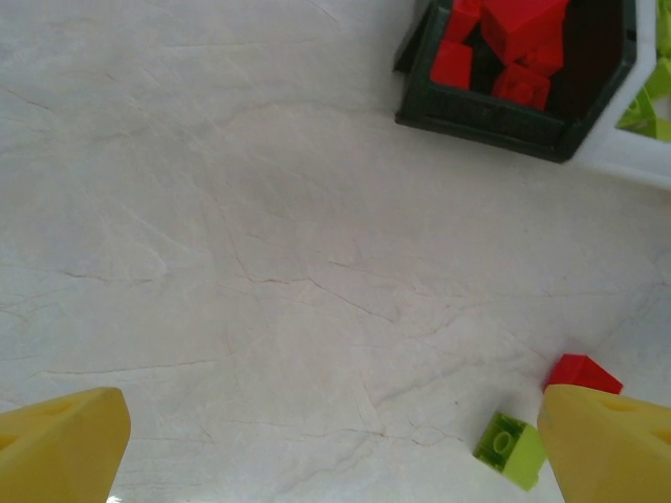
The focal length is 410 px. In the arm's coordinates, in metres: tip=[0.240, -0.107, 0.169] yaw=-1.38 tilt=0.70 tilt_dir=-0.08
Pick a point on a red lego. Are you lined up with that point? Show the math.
Red lego: pixel (580, 370)
Going straight down, the gripper lands at: (274, 368)
Gap right in the image: about 0.185 m
Gap up in the image: about -0.004 m
Image right, in the arm's axes = (cos(yaw), sin(yaw)) = (cos(-1.38), sin(-1.38)) = (0.190, -0.982)
Image up, in the arm's axes = (-sin(yaw), cos(yaw)) = (0.982, 0.190)
Move = gap right * image right + gap up * image up = 0.185 * (0.190, -0.982) + (-0.004) * (0.982, 0.190) = (0.031, -0.182) m
New position = tip + move = (0.240, -0.107) + (0.031, -0.182) = (0.271, -0.289) m
Distance to move = sqrt(0.031^2 + (-0.182)^2) = 0.185 m
Lined up (within 0.02 m)? 0.185 >= 0.02, so no
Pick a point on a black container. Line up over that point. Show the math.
Black container: pixel (493, 113)
Going straight down, the gripper lands at: (274, 368)
Gap right in the image: about 0.127 m
Gap up in the image: about 0.151 m
Image right, in the arm's axes = (cos(yaw), sin(yaw)) = (cos(-1.38), sin(-1.38)) = (0.190, -0.982)
Image up, in the arm's axes = (-sin(yaw), cos(yaw)) = (0.982, 0.190)
Move = gap right * image right + gap up * image up = 0.127 * (0.190, -0.982) + 0.151 * (0.982, 0.190) = (0.172, -0.096) m
New position = tip + move = (0.240, -0.107) + (0.172, -0.096) = (0.412, -0.203) m
Distance to move = sqrt(0.172^2 + (-0.096)^2) = 0.197 m
Lined up already (within 0.02 m)? 0.197 >= 0.02, so no
